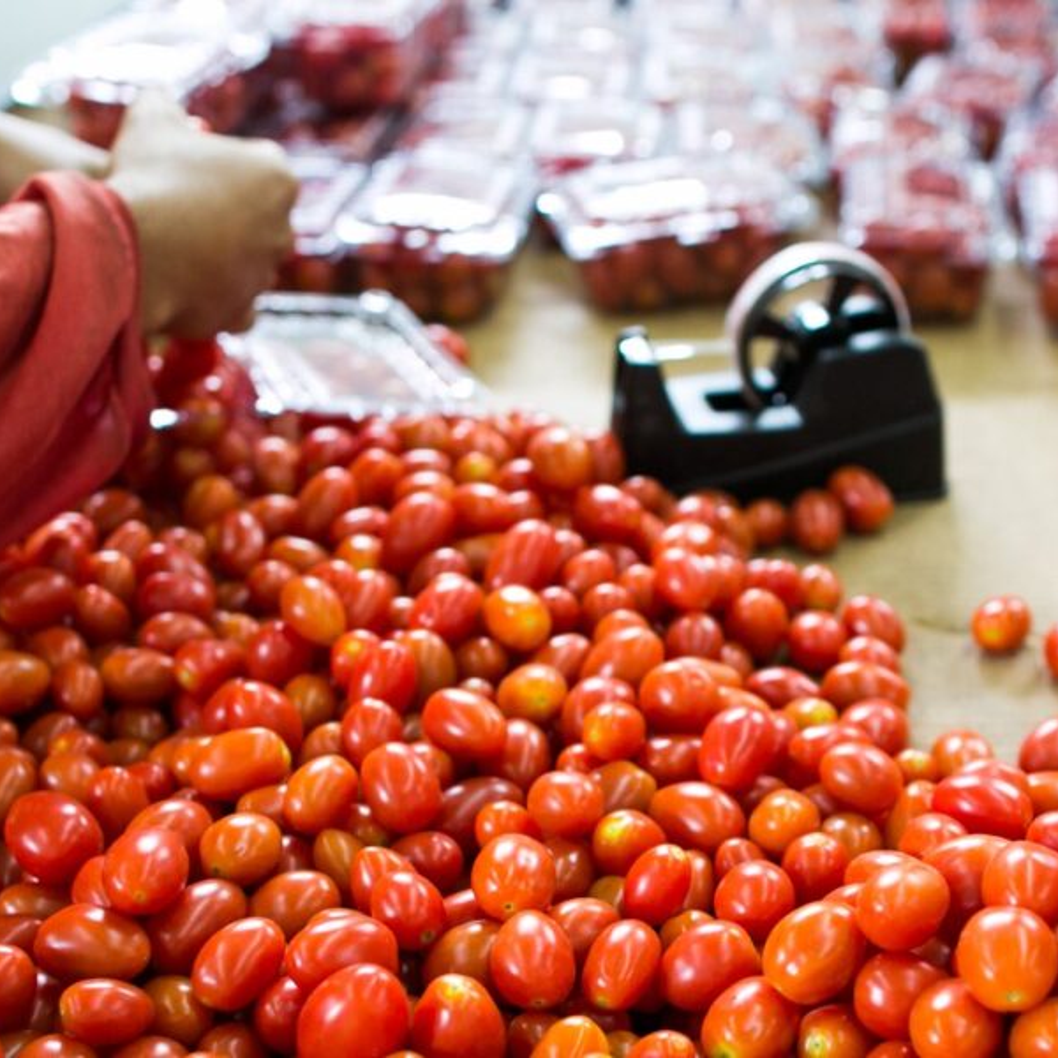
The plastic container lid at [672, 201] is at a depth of 1.261 meters.
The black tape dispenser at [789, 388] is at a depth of 1.070 meters.
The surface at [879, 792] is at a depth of 0.839 meters.
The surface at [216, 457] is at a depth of 1.036 meters.
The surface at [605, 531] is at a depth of 1.001 meters.
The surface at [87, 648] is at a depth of 0.928 meters.
